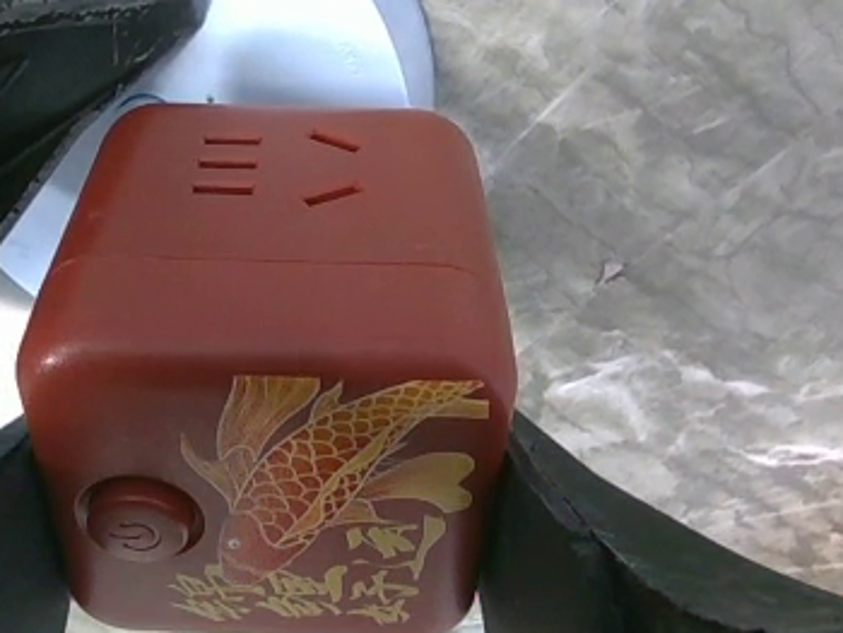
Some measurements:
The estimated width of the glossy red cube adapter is 5.4 centimetres.
